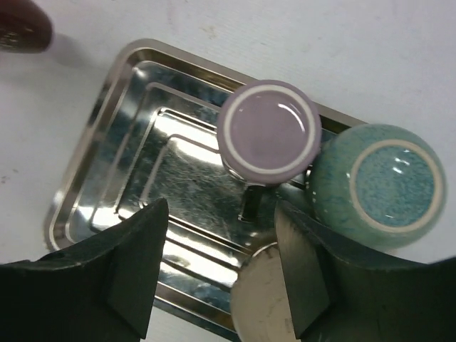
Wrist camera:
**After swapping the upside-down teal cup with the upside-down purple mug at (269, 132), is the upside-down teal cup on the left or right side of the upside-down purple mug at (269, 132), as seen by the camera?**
Left

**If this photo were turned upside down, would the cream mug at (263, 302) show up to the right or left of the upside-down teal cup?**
Right

